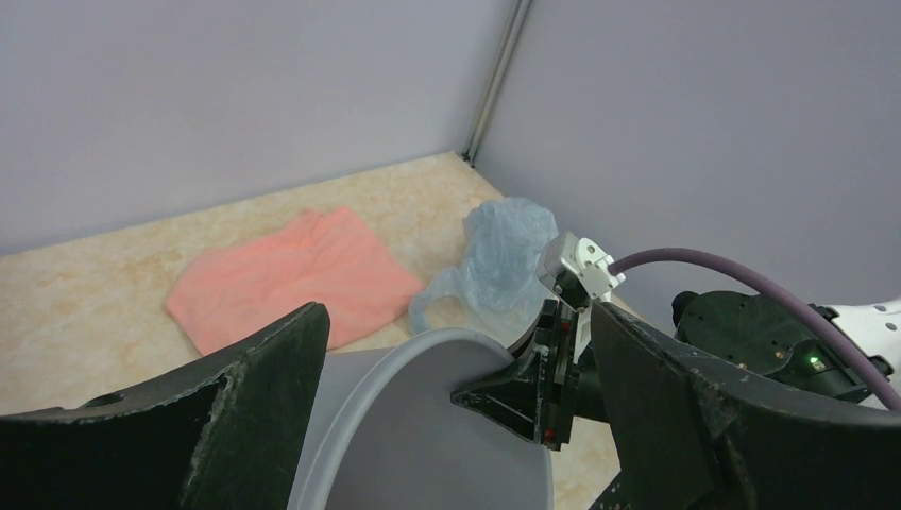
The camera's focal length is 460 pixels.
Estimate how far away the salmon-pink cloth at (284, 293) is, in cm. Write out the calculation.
Actual size ≈ 31.5 cm
Endpoints: (186, 333), (389, 252)
Size in the image = √((389 - 186)² + (333 - 252)²) = 219 px
Depth = focal length · actual size / size in the image = 460 · 31.5 / 219 = 66.2 cm
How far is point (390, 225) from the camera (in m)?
0.850
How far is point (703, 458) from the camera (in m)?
0.080
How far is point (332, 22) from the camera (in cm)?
69.1
